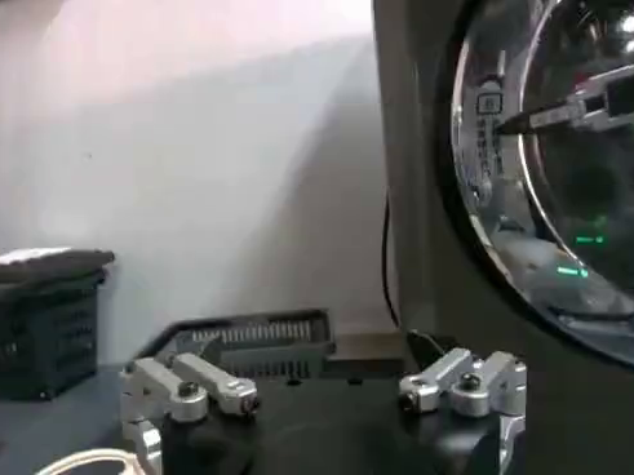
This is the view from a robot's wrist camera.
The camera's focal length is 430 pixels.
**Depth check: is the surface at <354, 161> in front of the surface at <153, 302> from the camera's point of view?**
Yep.

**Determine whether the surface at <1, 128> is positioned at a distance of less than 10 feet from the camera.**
Yep.

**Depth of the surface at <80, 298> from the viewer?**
4.4 feet.

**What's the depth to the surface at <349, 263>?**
4.4 feet.

